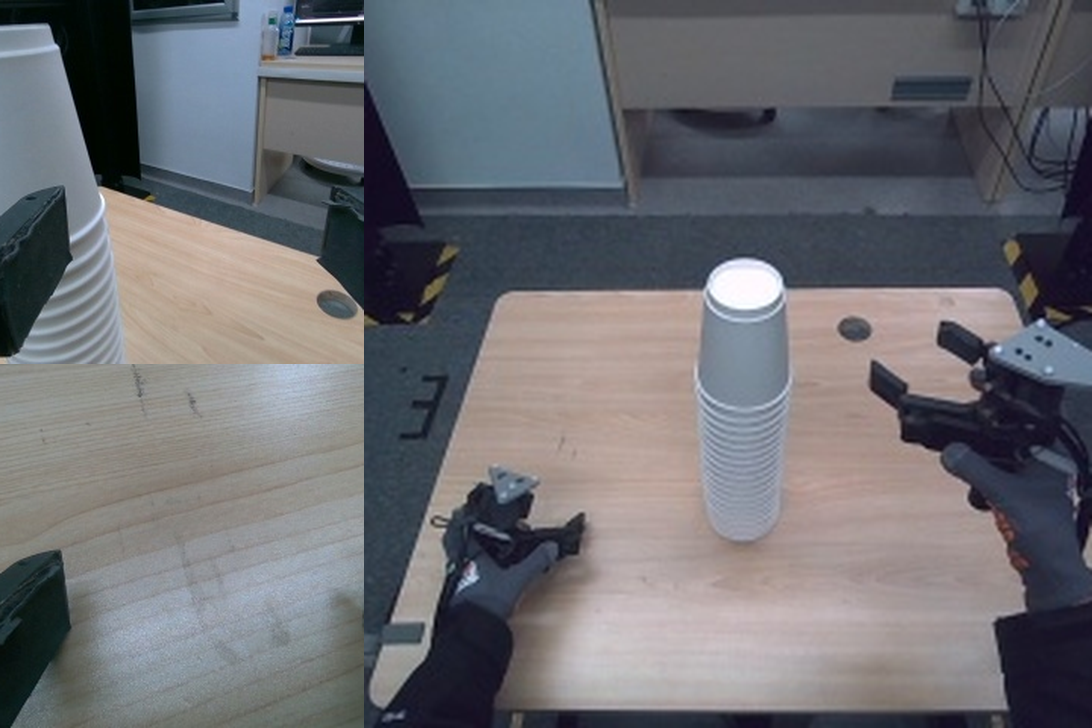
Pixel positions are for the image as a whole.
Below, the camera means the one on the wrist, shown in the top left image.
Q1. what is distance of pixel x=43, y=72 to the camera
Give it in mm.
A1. Approximately 155mm.

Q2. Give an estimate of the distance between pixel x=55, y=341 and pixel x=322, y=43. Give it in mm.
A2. Approximately 2219mm.

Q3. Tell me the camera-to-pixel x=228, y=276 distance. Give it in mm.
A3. Approximately 506mm.

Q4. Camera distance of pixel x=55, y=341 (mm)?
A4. Approximately 207mm.

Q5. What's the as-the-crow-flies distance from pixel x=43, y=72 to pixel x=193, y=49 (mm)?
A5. Approximately 1603mm.

